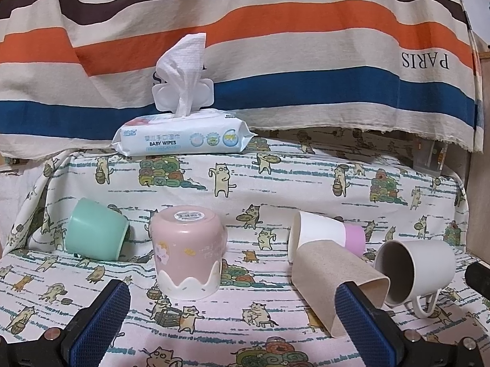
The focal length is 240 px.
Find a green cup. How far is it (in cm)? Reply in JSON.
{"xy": [96, 230], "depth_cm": 32.2}
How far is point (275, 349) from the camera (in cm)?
19.9
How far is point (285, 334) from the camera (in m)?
0.22
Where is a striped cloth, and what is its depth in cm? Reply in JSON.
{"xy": [358, 37], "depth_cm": 29.3}
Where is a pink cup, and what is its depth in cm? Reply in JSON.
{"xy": [188, 235], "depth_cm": 24.7}
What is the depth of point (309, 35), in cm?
33.2
